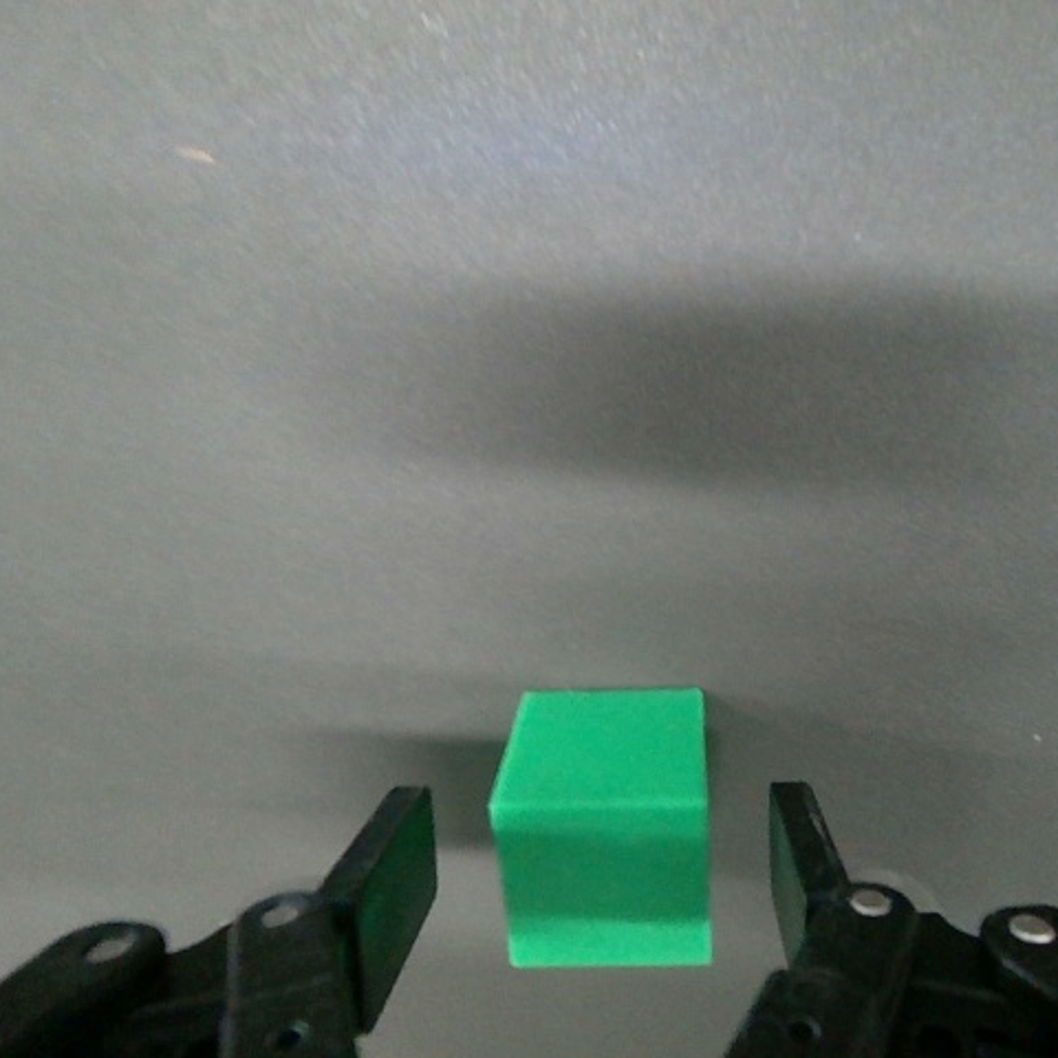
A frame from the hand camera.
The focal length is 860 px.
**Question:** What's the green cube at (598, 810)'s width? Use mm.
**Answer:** 33mm

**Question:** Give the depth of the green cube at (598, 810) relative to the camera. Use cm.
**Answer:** 13.1cm

